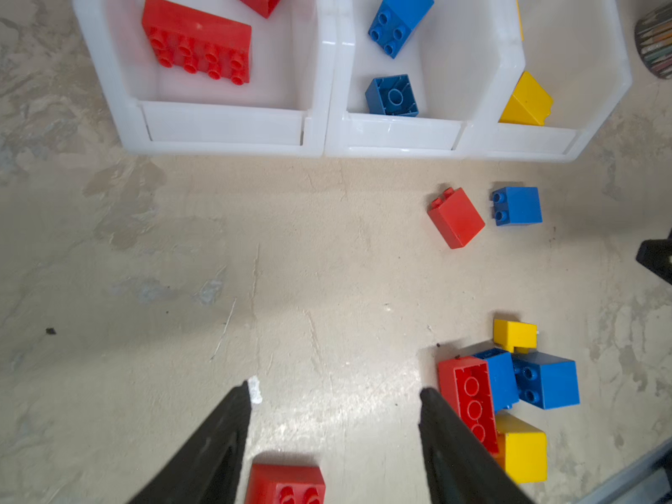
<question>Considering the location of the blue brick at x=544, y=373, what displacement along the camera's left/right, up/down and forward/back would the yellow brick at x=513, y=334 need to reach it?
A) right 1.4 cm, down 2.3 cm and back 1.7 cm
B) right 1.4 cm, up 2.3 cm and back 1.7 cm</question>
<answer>A</answer>
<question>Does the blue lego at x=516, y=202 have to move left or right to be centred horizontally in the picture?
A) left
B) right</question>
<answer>A</answer>
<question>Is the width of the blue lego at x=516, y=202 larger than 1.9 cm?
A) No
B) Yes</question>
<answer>B</answer>
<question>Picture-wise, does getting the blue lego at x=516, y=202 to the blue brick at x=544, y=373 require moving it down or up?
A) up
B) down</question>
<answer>B</answer>
